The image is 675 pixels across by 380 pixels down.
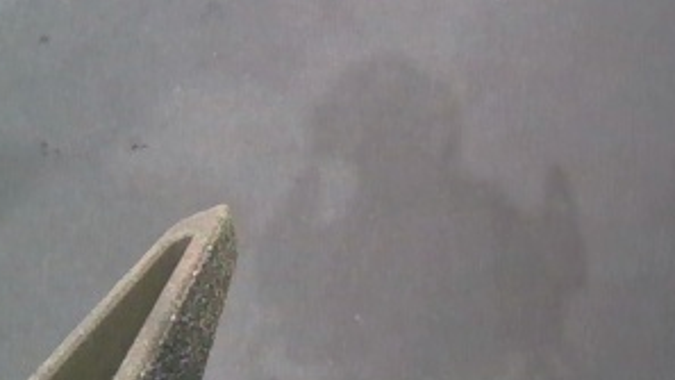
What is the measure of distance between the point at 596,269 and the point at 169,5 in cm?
21.0

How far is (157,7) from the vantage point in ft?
1.070

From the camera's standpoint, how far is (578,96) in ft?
1.065

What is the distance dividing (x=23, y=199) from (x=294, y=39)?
4.85 inches

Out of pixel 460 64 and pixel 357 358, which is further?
pixel 460 64

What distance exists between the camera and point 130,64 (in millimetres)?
318

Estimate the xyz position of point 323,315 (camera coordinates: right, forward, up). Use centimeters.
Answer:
(-0.5, 29.0, -4.9)

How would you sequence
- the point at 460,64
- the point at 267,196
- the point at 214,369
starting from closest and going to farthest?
the point at 214,369
the point at 267,196
the point at 460,64

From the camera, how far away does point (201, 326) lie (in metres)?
0.111

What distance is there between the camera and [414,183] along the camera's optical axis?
308 millimetres

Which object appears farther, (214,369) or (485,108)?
(485,108)

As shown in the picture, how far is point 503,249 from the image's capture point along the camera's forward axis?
30.1cm

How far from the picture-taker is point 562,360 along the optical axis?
0.288 m

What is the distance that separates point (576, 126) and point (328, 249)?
4.83 inches

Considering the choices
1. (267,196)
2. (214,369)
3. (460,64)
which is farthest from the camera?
(460,64)

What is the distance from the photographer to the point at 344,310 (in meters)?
0.291

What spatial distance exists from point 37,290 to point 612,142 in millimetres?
241

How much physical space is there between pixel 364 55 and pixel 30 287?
16.0 centimetres

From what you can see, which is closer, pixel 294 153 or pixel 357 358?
pixel 357 358

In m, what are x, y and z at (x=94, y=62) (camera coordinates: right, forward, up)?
(-0.095, 0.317, 0.050)

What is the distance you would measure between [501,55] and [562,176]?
61 millimetres

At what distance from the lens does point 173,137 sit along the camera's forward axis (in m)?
0.309

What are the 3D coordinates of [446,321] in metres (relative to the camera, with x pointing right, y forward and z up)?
(0.044, 0.291, -0.053)
